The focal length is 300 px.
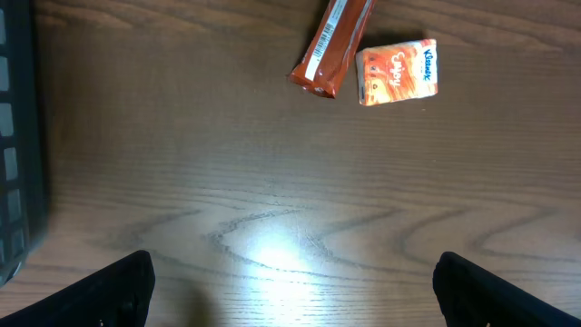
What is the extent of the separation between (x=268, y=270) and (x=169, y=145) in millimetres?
174

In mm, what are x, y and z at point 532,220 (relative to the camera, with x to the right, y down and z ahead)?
(285, 67, 348)

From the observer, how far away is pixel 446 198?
335 millimetres

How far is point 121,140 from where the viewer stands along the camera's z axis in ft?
0.987

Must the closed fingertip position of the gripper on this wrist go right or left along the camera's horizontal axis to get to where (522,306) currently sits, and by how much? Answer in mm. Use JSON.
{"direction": "right", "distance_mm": 48}

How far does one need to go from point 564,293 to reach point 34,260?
62.3cm

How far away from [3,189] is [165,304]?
0.192 m

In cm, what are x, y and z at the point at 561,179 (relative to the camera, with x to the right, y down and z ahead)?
(31.4, 1.8, 34.2)

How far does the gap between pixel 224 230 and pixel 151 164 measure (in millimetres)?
104

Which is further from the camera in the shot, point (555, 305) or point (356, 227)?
point (555, 305)

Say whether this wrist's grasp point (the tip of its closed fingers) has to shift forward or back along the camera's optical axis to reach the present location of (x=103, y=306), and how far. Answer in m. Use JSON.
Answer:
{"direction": "back", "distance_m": 0.022}

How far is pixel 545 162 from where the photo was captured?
0.337 m

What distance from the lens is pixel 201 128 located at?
30.4cm

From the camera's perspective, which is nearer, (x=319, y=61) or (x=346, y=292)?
(x=319, y=61)

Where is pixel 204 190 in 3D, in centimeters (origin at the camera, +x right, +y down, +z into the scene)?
(-9.5, 2.8, 31.5)

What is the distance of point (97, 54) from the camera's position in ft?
0.939

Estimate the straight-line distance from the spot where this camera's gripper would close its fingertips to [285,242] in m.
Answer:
0.241

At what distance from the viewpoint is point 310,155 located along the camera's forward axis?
317mm

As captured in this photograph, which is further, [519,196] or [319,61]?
[519,196]

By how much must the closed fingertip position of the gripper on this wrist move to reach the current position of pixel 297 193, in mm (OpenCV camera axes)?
(5, -2, 227)

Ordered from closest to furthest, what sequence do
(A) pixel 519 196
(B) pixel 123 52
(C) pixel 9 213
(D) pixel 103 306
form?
1. (D) pixel 103 306
2. (C) pixel 9 213
3. (B) pixel 123 52
4. (A) pixel 519 196

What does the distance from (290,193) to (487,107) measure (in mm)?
238

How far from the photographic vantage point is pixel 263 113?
1.005 ft

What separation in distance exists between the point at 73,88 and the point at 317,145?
252 millimetres

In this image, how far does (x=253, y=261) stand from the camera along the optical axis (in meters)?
0.332

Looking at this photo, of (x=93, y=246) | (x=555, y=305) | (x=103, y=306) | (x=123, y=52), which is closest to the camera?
(x=103, y=306)

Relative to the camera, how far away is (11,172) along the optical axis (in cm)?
24.3
